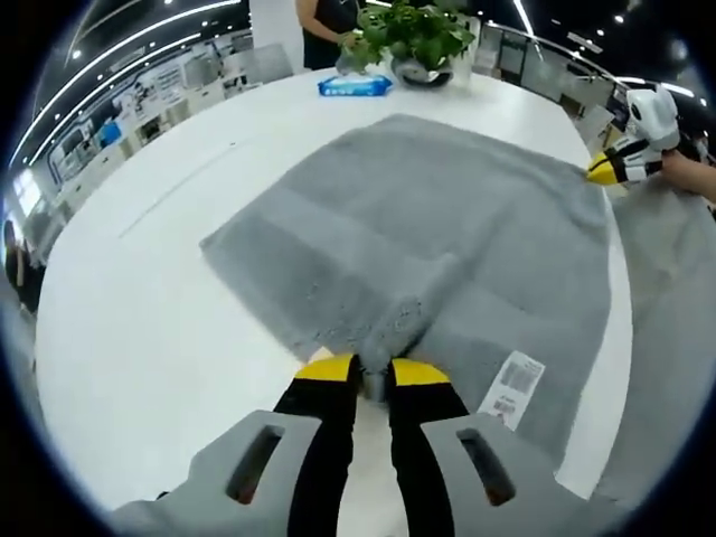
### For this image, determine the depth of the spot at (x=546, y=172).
9.0 inches

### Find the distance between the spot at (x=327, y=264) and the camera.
6.1 inches

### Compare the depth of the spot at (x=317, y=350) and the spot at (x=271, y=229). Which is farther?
The spot at (x=271, y=229)

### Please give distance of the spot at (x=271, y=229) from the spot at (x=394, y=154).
6.2 inches

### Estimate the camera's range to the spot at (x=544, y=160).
9.7 inches

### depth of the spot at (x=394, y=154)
9.6 inches

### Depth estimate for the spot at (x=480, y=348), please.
4.6 inches

